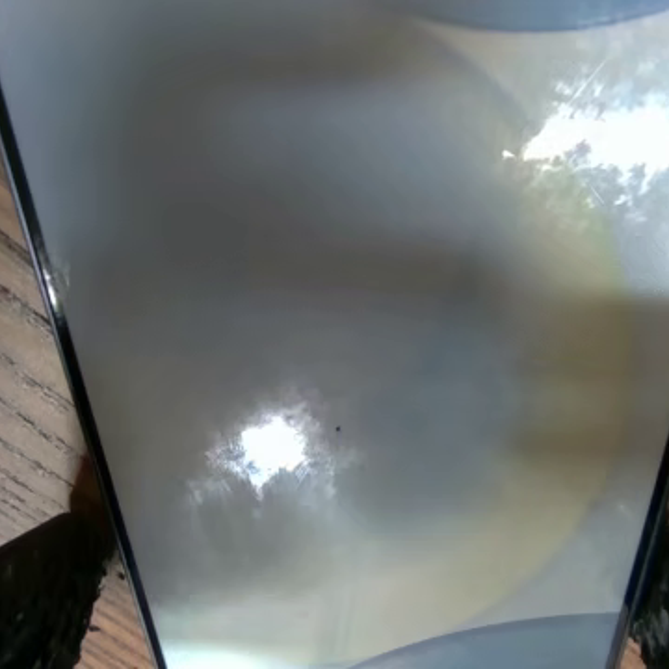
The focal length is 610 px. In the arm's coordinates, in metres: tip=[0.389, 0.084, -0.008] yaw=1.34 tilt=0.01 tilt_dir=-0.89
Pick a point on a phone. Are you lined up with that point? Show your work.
Phone: at (387, 205)
Spot straight below the gripper: (364, 549)
Offset right in the image ≈ 0.002 m
Offset up in the image ≈ 0.056 m
Image right, in the arm's axes = (cos(yaw), sin(yaw)) = (cos(1.34), sin(1.34)) = (0.229, 0.973)
Image up, in the arm's axes = (-sin(yaw), cos(yaw)) = (-0.973, 0.229)
Move = offset right · image right + offset up · image up = 0.002 · (0.229, 0.973) + 0.056 · (-0.973, 0.229) = (-0.054, 0.015) m
Target = tip + move = (0.389, 0.084) + (-0.054, 0.015) = (0.335, 0.099) m
Length of the move = √((-0.054)² + 0.015²) = 0.056 m
Lined up (within 0.02 m)? 0.056 ≥ 0.02, so no
